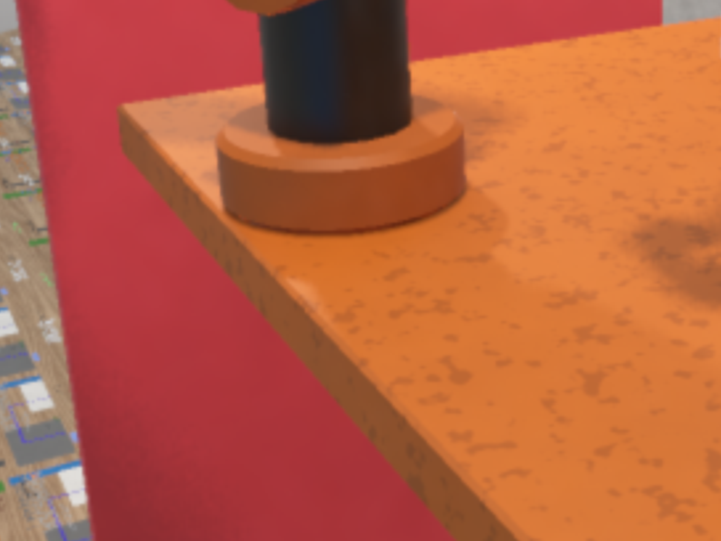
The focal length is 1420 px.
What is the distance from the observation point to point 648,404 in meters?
0.47

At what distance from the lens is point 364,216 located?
0.63m

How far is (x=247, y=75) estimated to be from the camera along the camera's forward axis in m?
1.10

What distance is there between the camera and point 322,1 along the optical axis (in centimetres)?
61.1

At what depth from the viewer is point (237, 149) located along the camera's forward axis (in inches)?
25.22

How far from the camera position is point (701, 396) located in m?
0.48

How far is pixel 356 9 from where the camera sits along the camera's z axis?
0.61m

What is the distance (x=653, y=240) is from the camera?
1.978 feet
